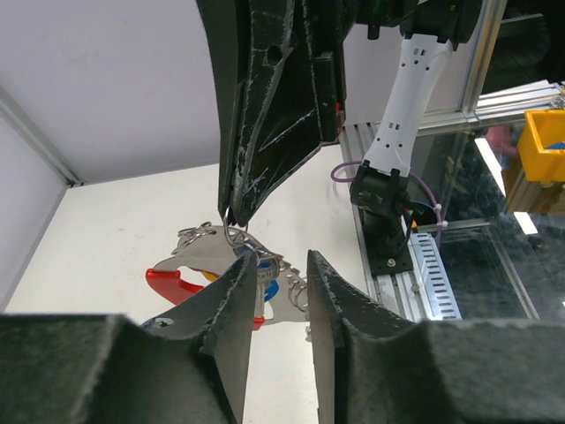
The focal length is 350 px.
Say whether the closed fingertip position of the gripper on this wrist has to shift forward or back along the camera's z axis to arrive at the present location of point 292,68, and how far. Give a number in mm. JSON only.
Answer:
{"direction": "forward", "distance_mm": 32}

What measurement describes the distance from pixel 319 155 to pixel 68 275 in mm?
589

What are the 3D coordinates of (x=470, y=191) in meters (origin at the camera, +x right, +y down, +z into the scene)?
(0.353, -0.046, 0.646)

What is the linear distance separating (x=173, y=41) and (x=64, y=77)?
0.258 metres

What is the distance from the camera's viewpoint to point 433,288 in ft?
1.784

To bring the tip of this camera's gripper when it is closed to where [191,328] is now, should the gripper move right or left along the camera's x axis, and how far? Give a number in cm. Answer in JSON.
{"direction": "left", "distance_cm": 1.8}

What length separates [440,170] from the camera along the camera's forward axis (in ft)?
2.266

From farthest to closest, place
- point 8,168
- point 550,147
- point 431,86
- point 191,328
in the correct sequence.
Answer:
point 8,168 → point 550,147 → point 431,86 → point 191,328

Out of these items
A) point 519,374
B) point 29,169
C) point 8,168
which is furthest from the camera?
point 29,169

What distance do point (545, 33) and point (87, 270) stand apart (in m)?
2.460

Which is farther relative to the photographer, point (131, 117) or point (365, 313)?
point (131, 117)

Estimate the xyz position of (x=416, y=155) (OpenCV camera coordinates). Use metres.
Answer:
(0.283, -0.127, 0.733)

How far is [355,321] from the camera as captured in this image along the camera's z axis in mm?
75

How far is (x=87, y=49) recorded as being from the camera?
0.663m

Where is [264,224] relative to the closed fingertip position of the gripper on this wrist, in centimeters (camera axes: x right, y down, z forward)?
(-3.7, 0.0, 53.8)

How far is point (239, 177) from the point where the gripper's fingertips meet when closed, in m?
0.043

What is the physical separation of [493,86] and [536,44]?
421 millimetres

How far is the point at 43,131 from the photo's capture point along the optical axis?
0.827 m

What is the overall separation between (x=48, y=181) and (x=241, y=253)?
0.909 meters

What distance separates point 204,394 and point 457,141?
797mm

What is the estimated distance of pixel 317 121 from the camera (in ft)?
0.649

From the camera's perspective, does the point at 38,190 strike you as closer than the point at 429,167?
No

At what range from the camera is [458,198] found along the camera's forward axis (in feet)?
2.102

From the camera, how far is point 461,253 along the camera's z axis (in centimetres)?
57.1

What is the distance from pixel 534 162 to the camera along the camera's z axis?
1.975 feet

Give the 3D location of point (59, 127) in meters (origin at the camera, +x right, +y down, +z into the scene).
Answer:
(-0.532, -0.209, 0.816)

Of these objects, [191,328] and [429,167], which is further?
[429,167]
